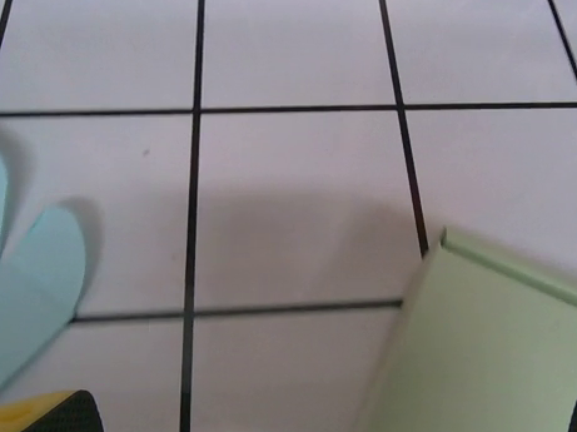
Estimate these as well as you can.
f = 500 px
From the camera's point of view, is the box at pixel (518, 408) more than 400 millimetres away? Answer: No.
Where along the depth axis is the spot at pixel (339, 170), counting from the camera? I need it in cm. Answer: The spot at pixel (339, 170) sits about 22.8 centimetres away.
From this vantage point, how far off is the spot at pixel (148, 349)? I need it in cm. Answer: Approximately 19.3 centimetres.
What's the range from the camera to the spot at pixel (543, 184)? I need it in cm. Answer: I'd estimate 22.5 centimetres.
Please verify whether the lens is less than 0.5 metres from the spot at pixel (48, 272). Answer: Yes.
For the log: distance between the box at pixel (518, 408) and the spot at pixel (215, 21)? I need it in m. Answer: Approximately 0.235 metres.
